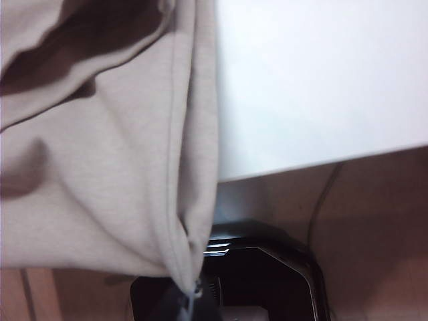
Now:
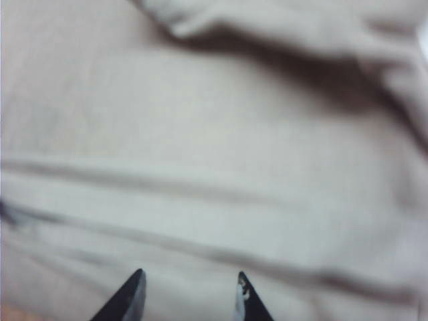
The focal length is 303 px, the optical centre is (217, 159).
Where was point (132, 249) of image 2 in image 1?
out of view
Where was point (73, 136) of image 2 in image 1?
out of view
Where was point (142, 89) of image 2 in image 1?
out of view
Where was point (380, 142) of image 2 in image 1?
out of view
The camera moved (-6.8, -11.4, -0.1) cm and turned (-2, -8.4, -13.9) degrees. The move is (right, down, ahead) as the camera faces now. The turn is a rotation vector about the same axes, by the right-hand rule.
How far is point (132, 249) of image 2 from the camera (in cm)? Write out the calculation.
Same point in image 1: out of view, so can't triangulate
Depth by eye: about 21.9 cm
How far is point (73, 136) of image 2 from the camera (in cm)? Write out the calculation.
Same point in image 1: out of view, so can't triangulate
Depth by eye: about 25.1 cm
